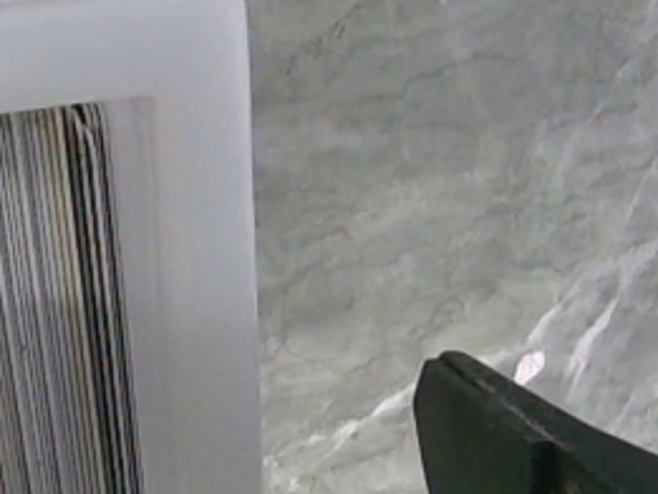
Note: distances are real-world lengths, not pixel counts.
The distance of the spot at <593, 41> from the spot at <636, 480> is about 5.6 in.
The distance separating the spot at <482, 331> and the spot at <485, 278> is roughly 0.5 in.
Depth-wise, of the spot at <207, 359> and the spot at <485, 278>, the nearer is the spot at <207, 359>.
The actual distance between the spot at <207, 359> and the spot at <318, 432> is close to 4.5 in.
Between the spot at <482, 331> and the spot at <636, 480>, the object deeper in the scene is the spot at <482, 331>.
Measured from the camera, the spot at <429, 258> is 8.7 in away.
In camera coordinates, the spot at <593, 41> has a depth of 8.7 in.
The spot at <318, 432> is at a depth of 8.9 in.
